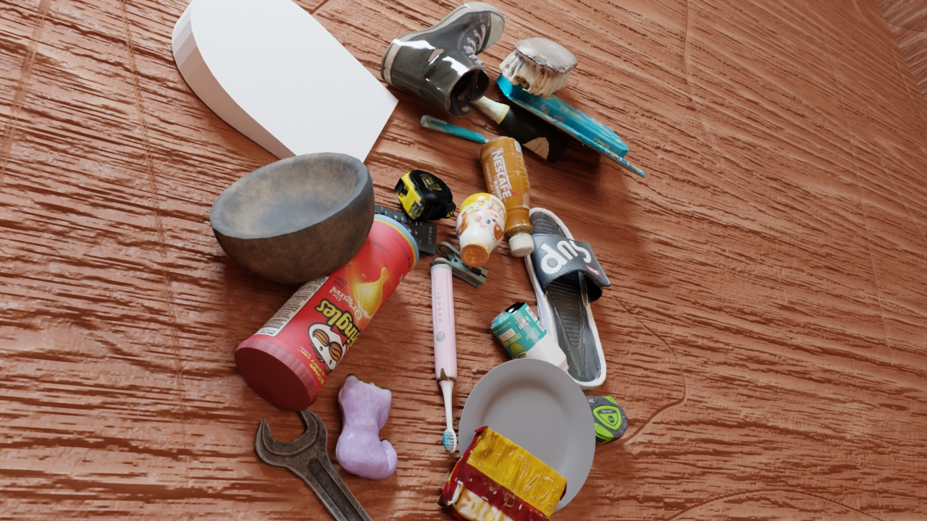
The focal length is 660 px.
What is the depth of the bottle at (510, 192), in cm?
91.1
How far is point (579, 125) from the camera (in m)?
0.995
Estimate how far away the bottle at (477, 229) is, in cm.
83.7
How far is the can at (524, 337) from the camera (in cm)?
81.9
